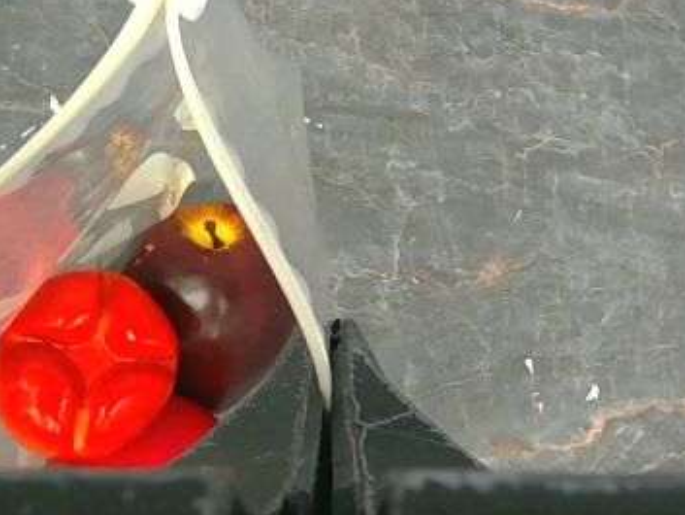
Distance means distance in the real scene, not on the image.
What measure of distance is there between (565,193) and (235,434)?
39.5 centimetres

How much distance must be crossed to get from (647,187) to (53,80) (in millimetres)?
353

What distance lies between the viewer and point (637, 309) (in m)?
0.463

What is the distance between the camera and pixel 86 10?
0.357 metres

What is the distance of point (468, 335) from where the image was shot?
16.41 inches

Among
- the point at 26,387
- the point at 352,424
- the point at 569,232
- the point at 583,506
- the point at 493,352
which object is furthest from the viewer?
the point at 569,232

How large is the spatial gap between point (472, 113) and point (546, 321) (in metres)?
0.127

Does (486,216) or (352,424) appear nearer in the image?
(352,424)

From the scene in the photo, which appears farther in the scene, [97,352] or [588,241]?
[588,241]

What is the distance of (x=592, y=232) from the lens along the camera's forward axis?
0.457 meters

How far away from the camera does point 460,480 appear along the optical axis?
0.113 ft

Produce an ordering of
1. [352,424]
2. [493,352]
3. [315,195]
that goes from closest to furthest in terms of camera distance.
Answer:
[352,424] < [315,195] < [493,352]

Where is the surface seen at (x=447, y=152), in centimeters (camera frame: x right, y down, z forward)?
(5.9, -5.9, 42.4)

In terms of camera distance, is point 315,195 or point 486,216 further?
point 486,216

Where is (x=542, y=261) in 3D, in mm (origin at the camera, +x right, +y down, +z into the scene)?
(116, 2, 441)

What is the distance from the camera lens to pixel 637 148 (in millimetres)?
477

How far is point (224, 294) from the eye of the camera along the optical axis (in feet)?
0.551

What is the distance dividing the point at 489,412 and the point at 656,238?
0.534 ft

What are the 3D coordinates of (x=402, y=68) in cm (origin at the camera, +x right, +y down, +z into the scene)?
(3.3, -10.5, 41.9)

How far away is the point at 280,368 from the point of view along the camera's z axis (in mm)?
117

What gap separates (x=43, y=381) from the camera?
152 millimetres

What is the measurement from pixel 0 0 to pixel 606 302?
0.364 m
